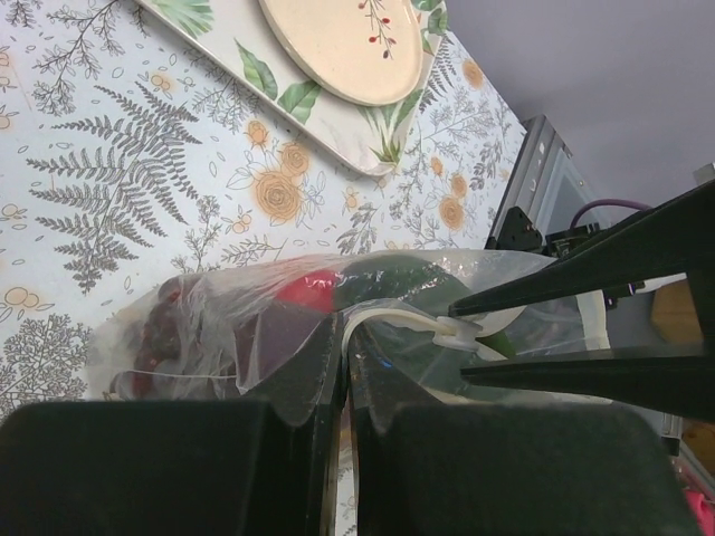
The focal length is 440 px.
Tell me the distance between the white zipper located at x=385, y=318 and the red fruit located at x=307, y=293. A rough figure will do.
~4 centimetres

From where the camera stands, is the spot at pixel x=683, y=112 or the spot at pixel x=417, y=341 closer?
The spot at pixel x=417, y=341

From this vantage point, how far off is the red fruit located at x=307, y=293? A rough figure will do.
~17 centimetres

